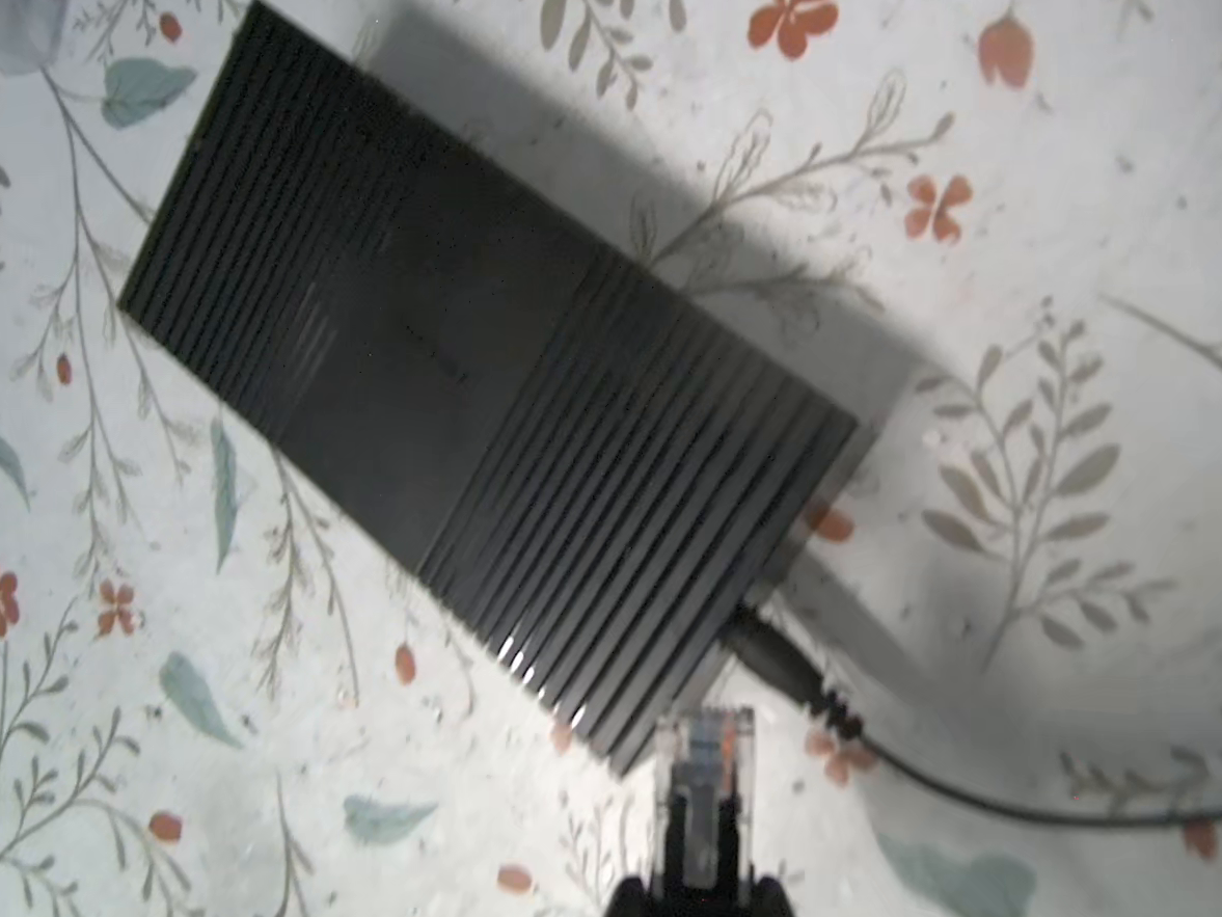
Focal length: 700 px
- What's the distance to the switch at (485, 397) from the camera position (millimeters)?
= 120
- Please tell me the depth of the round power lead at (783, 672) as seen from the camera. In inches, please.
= 4.3
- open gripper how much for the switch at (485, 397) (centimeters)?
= 6.4
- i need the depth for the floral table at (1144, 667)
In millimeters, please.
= 115
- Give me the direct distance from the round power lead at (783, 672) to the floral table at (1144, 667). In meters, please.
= 0.061
